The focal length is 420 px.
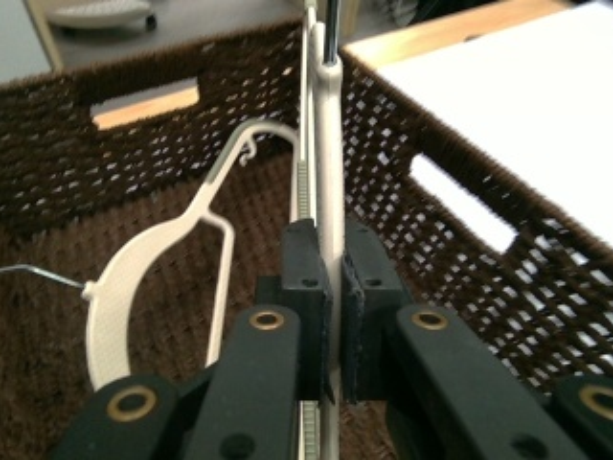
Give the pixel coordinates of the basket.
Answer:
(489, 240)

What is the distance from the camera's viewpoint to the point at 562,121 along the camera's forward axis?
46.9 centimetres

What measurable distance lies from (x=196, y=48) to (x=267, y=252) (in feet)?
0.505

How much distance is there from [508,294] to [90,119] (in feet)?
0.942

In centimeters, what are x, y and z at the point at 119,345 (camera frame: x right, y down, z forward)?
(-9.3, 5.7, 20.0)

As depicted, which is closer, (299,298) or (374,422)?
(299,298)

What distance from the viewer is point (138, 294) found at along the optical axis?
0.283 metres

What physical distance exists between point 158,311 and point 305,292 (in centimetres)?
22.6

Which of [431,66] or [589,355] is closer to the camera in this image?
[589,355]

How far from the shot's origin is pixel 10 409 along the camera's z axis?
18.4 cm

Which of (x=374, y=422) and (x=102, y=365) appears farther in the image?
(x=374, y=422)

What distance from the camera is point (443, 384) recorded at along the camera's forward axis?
2.29 inches

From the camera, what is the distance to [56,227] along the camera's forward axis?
0.309 metres

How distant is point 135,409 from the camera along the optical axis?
57 millimetres

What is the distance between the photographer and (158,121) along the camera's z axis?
1.006ft

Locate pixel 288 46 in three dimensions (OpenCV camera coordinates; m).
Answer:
(-0.015, -0.145, 0.328)

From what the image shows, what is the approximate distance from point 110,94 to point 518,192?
0.255 metres

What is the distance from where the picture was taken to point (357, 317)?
80 mm
